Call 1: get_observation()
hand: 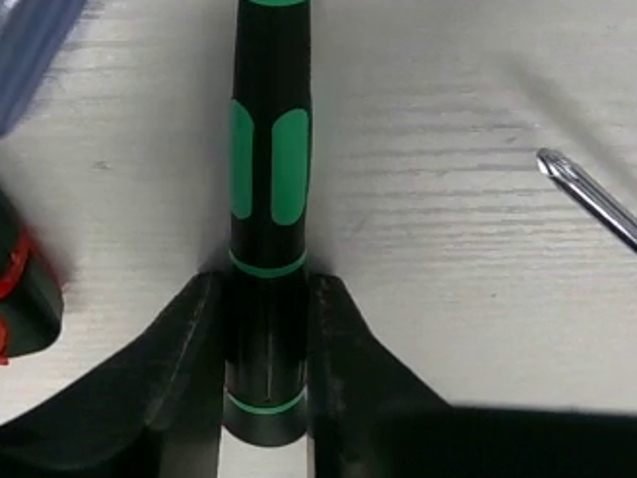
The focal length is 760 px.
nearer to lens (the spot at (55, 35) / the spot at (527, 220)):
The spot at (55, 35).
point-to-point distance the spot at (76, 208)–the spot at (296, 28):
5.3 centimeters.
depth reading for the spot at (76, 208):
13.2 centimeters.
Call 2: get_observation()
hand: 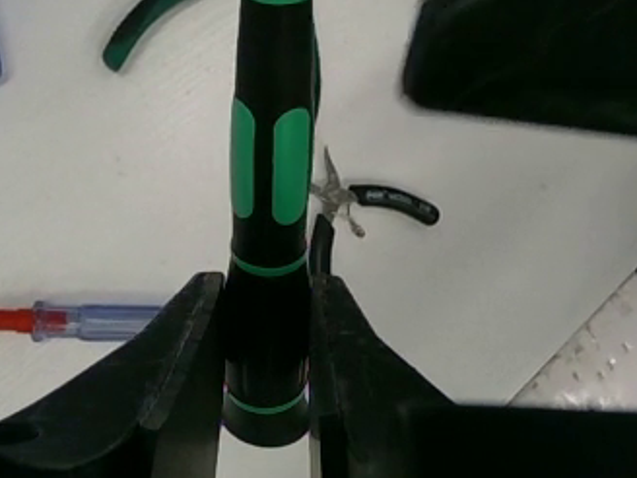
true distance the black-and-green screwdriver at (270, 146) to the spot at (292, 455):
34.8 centimeters.
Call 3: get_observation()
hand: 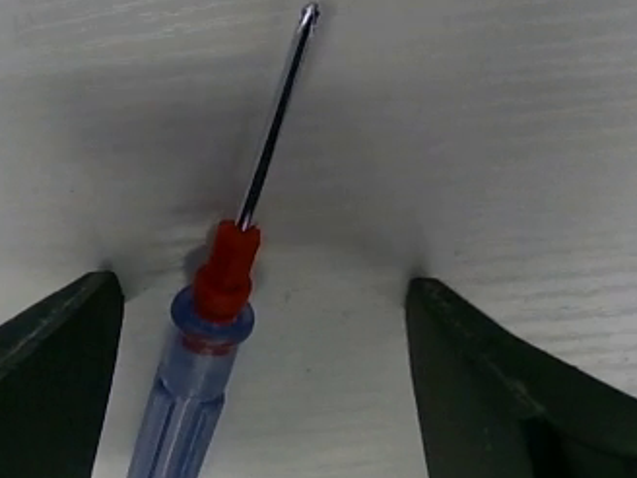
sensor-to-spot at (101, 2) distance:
11.8 centimeters.
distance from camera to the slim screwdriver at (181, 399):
14.8 centimeters.
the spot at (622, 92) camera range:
12.9 centimeters.
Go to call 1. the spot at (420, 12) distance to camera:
11.0 centimeters.
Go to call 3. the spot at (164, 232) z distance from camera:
14.1 centimeters.
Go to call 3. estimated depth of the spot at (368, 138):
13.2 centimeters.
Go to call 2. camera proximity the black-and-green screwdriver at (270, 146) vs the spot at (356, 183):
The black-and-green screwdriver at (270, 146).
